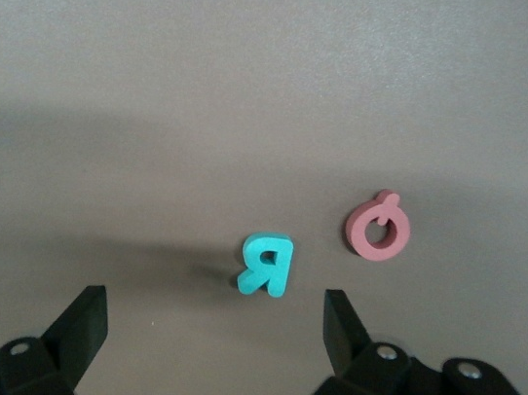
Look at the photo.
For this image, determine the depth of the teal letter. I need it in cm. Number only.
Answer: 20.0
Give the up/down error between the gripper's forward axis and the teal letter, measured in the wrist camera view. I need it in cm.
Answer: 0.3 up
Lateral offset, tool tip to the teal letter? I need it in cm.
Answer: 2.4 to the right
